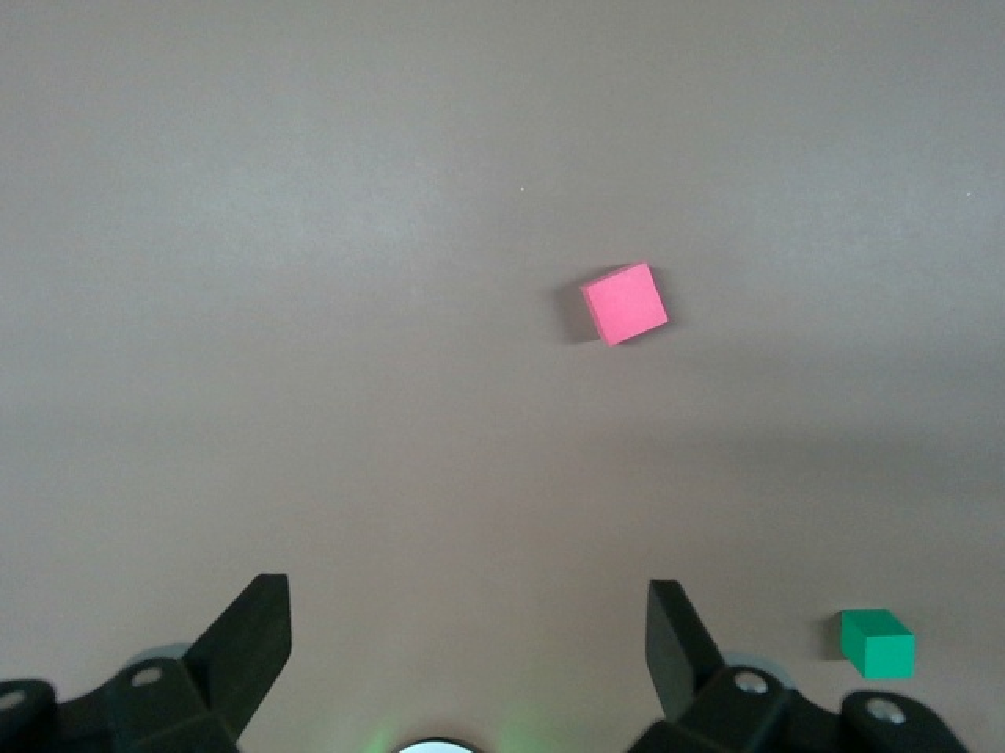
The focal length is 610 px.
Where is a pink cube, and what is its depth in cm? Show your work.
Pixel: (622, 298)
Edges: (592, 316), (657, 290)
Size in pixels = √((657 - 592)² + (316 - 290)²) = 70 px
True size ≈ 6.4 cm
Depth = focal length · true size / size in pixels = 610 · 6.4 / 70 = 55.8 cm
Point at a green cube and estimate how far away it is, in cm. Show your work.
Pixel: (877, 643)
Edges: (877, 609), (877, 678)
Size in pixels = 678 - 609 = 69 px
True size ≈ 6.9 cm
Depth = focal length · true size / size in pixels = 610 · 6.9 / 69 = 61.0 cm
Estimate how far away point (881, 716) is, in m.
0.094
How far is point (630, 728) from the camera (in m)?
0.691
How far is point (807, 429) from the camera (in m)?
0.629
